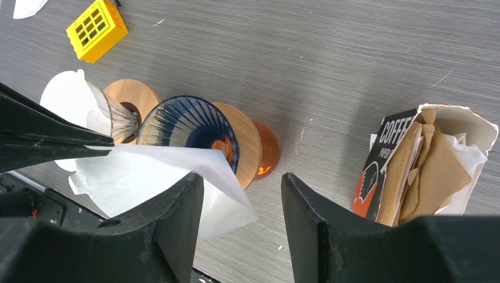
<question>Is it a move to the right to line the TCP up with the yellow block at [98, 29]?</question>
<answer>no</answer>
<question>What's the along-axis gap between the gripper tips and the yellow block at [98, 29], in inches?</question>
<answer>13.9 in or so.</answer>
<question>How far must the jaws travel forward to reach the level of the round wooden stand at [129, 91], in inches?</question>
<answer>The round wooden stand at [129, 91]: 7.6 in.</answer>
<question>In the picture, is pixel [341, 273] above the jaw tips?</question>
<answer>No.</answer>
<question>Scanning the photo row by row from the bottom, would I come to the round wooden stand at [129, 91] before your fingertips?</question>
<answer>No.</answer>
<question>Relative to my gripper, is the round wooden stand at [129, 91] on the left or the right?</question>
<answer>I'm going with left.</answer>
